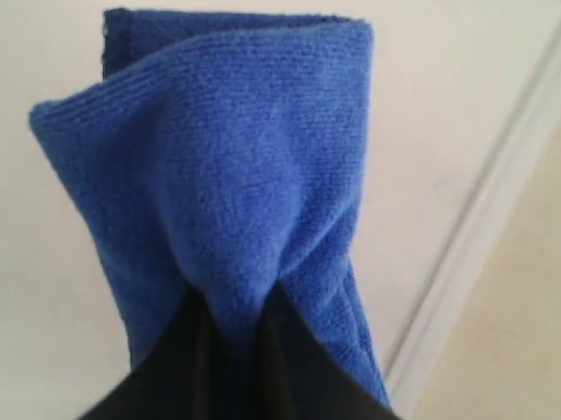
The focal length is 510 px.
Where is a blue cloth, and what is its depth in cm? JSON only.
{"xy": [209, 163], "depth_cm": 9.7}
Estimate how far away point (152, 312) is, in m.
0.113
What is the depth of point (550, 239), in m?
0.204
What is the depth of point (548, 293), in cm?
20.6
